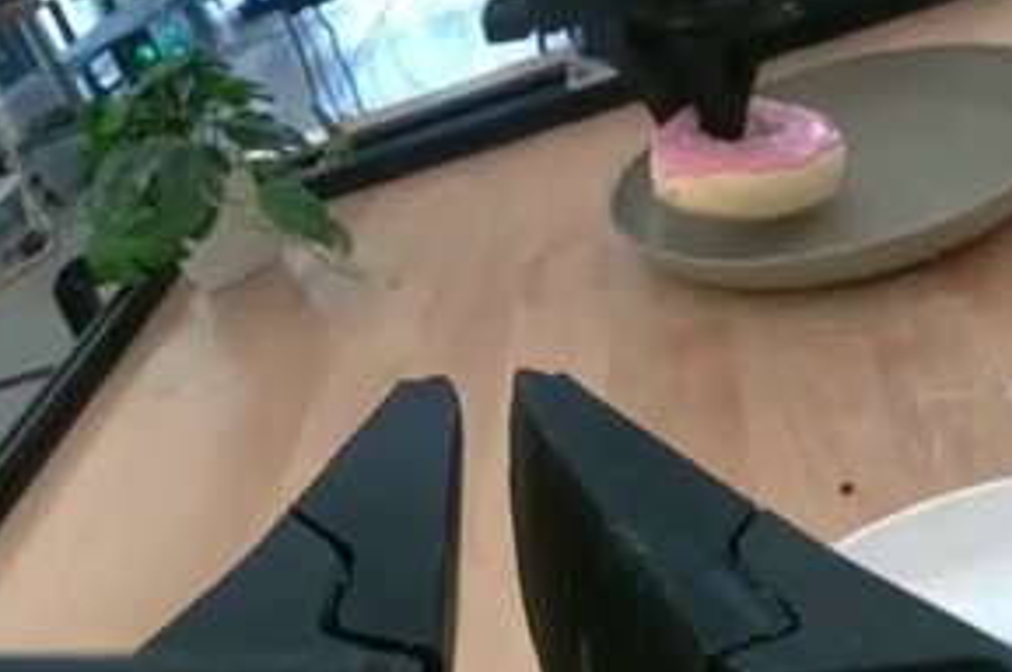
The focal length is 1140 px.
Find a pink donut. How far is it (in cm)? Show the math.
Location: (758, 176)
Endpoints: (653, 159), (845, 159)
Size in pixels = 845 - 653 = 192 px
True size ≈ 7.8 cm
Depth = focal length * true size / size in pixels = 1140 * 7.8 / 192 = 46.3 cm
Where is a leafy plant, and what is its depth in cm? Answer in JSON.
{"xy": [190, 134], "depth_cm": 66.3}
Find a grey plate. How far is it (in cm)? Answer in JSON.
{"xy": [961, 117], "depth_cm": 49.7}
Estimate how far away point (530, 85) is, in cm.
75.0
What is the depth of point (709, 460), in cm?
38.2
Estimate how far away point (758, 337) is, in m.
0.432
